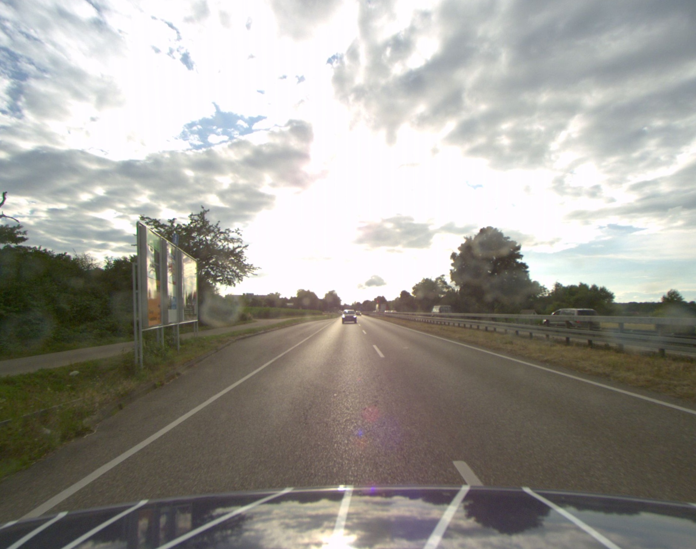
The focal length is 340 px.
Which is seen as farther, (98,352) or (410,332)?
(410,332)

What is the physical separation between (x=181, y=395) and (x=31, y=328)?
10949 mm

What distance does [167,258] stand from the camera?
11.9 metres

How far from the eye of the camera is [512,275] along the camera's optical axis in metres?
46.9

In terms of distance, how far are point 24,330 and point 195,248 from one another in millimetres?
14531

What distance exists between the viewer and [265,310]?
2163 inches

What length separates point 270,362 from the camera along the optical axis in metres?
11.3

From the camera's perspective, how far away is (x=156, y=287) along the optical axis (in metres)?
11.0

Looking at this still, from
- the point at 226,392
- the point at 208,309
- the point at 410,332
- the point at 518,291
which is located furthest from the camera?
the point at 518,291

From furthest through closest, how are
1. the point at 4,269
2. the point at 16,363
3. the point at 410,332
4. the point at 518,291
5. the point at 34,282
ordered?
1. the point at 518,291
2. the point at 410,332
3. the point at 34,282
4. the point at 4,269
5. the point at 16,363

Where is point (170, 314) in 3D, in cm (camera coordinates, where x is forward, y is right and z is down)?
(1058, -547, 126)

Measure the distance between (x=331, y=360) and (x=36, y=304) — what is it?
13.3 meters

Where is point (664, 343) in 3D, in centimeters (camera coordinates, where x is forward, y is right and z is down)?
(847, 802, 177)

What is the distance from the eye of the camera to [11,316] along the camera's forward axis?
43.2 feet

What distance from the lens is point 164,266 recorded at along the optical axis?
36.9 feet

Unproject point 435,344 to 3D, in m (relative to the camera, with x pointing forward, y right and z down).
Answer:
(15.17, 3.95, 3.19)

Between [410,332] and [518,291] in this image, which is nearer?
[410,332]

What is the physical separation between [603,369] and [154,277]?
1282 centimetres

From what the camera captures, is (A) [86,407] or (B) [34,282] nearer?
(A) [86,407]

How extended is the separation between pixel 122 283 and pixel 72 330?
8.57m

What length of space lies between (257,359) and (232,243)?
75.5 ft

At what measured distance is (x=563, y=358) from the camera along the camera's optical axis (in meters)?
9.53

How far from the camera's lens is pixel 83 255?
25.1 metres
